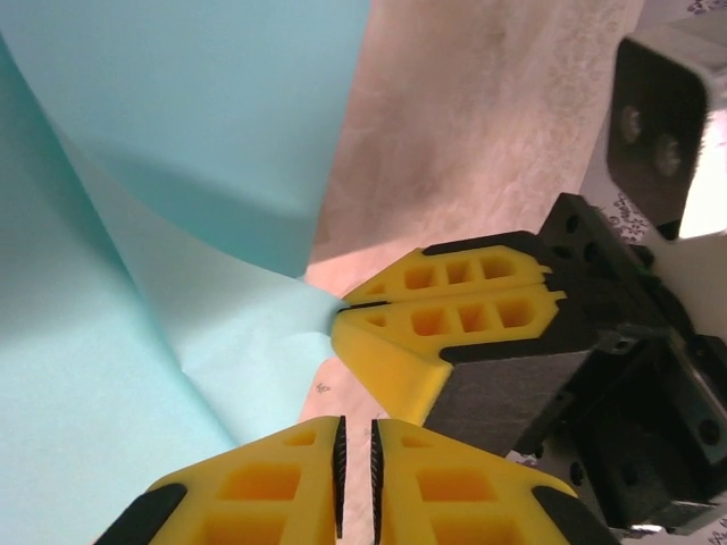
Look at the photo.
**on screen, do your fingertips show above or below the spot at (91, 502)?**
above

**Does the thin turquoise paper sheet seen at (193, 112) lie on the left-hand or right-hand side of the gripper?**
left

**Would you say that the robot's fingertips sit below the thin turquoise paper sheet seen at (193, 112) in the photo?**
yes

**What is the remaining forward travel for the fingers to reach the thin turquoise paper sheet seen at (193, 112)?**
around 0.041 metres

